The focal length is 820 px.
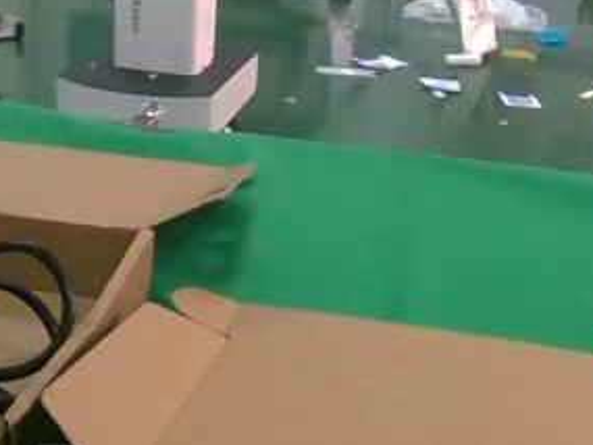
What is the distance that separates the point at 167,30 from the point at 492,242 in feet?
6.981

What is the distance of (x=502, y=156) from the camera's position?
2938mm

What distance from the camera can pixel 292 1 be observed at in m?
5.130

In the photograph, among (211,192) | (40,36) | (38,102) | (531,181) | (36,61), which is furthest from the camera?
(40,36)

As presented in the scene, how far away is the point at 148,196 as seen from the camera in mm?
586

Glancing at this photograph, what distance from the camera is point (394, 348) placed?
47.9cm

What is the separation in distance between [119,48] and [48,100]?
0.719 m

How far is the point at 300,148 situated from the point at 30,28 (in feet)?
12.536

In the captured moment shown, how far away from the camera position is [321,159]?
0.752 meters

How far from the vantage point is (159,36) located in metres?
2.593

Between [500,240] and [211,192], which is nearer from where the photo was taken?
[211,192]

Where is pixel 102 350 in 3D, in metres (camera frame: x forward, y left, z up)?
(0.385, 0.089, -0.058)

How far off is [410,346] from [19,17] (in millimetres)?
4338

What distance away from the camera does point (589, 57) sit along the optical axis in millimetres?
4336

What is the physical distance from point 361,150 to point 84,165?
26.1cm

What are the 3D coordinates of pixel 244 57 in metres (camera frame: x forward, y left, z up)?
(2.899, 0.187, 0.598)

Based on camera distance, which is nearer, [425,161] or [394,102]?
[425,161]

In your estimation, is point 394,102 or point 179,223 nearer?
point 179,223

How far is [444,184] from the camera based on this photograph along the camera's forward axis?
2.373ft

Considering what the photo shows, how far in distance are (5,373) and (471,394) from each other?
0.232m

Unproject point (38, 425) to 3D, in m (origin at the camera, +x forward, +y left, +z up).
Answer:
(0.353, 0.108, -0.084)

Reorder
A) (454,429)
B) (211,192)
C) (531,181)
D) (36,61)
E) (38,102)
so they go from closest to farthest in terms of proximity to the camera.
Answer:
1. (454,429)
2. (211,192)
3. (531,181)
4. (38,102)
5. (36,61)

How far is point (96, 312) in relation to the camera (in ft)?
1.343
